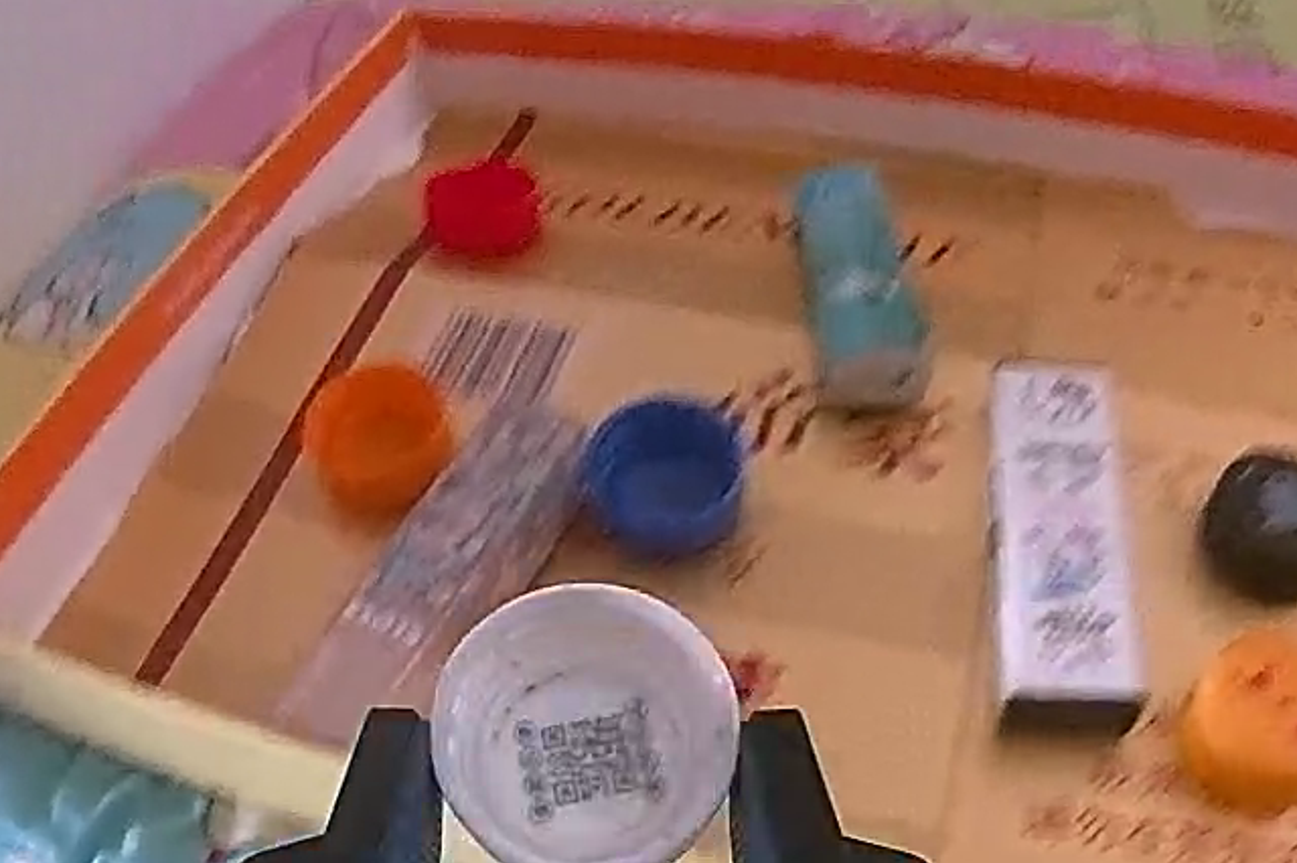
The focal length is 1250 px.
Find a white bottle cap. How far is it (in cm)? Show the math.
Pixel: (588, 734)
Edge pixels: (476, 623), (696, 844)
Apparent span = sqrt((696 - 476)**2 + (844 - 623)**2) = 312 px
True span ~ 3.1 cm
Distance = focal length * true span / apparent span = 1250 * 3.1 / 312 = 12.4 cm
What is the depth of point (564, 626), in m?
0.124
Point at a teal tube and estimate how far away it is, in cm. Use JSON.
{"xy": [862, 294], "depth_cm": 26.1}
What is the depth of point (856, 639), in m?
0.220
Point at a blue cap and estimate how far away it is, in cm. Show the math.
Pixel: (659, 471)
Edge pixels: (652, 566), (670, 393)
Apparent span = sqrt((670 - 652)**2 + (566 - 393)**2) = 174 px
True span ~ 3.4 cm
Distance = focal length * true span / apparent span = 1250 * 3.4 / 174 = 24.4 cm
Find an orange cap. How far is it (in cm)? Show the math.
Pixel: (379, 432)
Edge pixels: (322, 490), (431, 382)
Apparent span = sqrt((431 - 322)**2 + (490 - 382)**2) = 153 px
True span ~ 3.2 cm
Distance = focal length * true span / apparent span = 1250 * 3.2 / 153 = 26.1 cm
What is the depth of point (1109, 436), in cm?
22.9
